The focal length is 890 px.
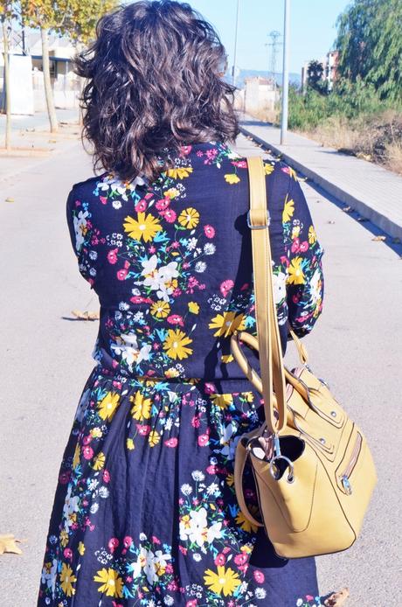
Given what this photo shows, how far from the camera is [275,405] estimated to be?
177cm

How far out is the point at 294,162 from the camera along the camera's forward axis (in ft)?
71.0

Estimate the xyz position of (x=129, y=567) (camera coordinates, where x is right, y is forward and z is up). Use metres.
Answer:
(-0.16, 1.94, -0.57)

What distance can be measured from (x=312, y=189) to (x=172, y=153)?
1532 cm

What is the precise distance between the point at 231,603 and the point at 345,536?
312 millimetres

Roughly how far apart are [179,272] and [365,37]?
3448 cm

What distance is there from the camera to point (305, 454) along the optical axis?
5.66ft

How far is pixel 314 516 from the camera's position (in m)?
1.73

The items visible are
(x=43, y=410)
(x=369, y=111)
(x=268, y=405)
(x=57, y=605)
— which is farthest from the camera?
(x=369, y=111)

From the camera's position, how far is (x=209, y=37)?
1936mm

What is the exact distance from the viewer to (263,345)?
175 cm

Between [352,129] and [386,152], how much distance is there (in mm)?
9271

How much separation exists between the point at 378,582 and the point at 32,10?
22.0m

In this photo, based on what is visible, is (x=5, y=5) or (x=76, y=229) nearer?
(x=76, y=229)

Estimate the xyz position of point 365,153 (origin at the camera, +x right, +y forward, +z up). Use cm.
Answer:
(446, 2409, 406)

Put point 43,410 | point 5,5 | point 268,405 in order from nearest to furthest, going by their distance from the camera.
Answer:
point 268,405 < point 43,410 < point 5,5

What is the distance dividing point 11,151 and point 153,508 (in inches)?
821

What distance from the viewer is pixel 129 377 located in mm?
2029

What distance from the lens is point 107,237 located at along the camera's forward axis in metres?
1.93

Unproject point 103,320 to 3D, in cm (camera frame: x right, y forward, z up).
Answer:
(-23, 206, -4)

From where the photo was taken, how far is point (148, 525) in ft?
6.31

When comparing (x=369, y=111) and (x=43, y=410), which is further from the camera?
(x=369, y=111)
